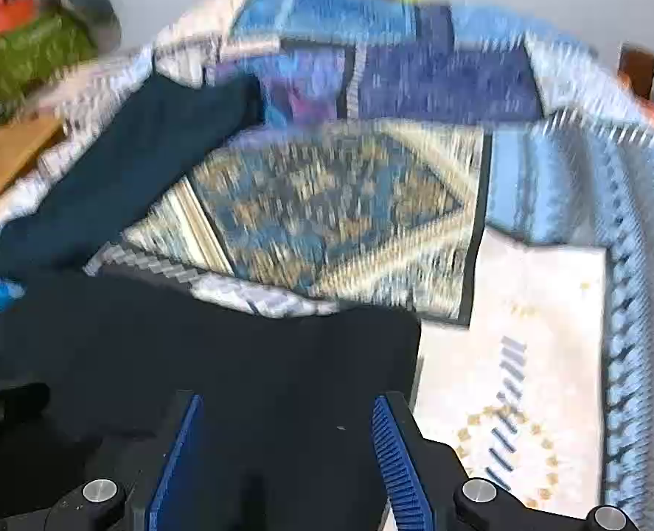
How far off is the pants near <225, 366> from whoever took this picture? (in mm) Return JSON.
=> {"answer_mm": 199}
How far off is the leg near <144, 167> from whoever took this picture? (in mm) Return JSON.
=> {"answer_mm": 426}
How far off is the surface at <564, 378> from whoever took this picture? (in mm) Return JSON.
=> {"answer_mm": 220}
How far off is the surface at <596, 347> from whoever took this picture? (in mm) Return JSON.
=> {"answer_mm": 238}
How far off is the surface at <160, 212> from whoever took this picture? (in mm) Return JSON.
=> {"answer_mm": 330}
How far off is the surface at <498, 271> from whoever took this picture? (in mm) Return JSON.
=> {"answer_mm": 273}
